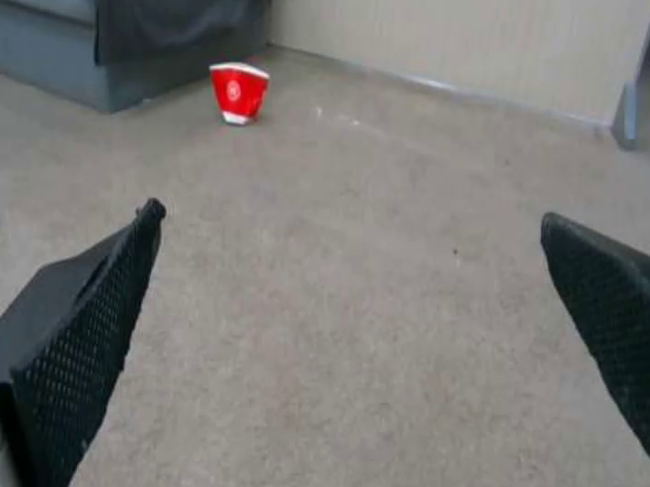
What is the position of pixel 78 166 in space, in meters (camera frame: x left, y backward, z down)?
(0.507, -0.910, -0.119)

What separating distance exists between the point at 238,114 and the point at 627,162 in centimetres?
97.6

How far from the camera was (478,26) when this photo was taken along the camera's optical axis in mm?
1345

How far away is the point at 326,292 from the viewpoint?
0.667 meters

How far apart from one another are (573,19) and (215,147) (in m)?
1.014

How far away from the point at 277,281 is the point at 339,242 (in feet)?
0.448

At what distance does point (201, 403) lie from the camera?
503 millimetres

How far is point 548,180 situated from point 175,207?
0.798 meters

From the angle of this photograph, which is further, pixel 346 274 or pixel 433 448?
pixel 346 274

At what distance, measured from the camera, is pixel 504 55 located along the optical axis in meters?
1.344

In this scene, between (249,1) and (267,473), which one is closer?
(267,473)

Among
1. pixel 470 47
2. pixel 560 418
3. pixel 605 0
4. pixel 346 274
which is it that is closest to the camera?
pixel 560 418

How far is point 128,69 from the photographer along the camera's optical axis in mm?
1094

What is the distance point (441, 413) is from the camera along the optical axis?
1.673 ft

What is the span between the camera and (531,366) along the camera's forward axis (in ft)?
1.878

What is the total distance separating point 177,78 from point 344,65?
0.577 meters

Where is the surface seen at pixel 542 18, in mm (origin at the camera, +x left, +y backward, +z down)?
(-619, -1272, -480)

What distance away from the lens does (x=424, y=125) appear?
1.200m

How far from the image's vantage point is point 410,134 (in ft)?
3.774

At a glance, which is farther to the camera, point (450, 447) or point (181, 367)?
point (181, 367)

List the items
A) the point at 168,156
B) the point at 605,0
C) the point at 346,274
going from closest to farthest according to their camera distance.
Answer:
the point at 346,274
the point at 168,156
the point at 605,0

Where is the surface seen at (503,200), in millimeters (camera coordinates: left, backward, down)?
(-364, -919, -66)

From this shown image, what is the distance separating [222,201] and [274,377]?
378mm
